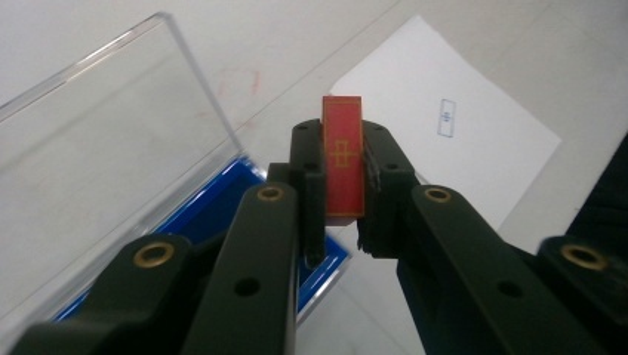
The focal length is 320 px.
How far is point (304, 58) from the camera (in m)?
0.232
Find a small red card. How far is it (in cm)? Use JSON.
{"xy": [341, 157], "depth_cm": 10.1}
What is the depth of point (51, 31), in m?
0.213
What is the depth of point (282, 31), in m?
0.237
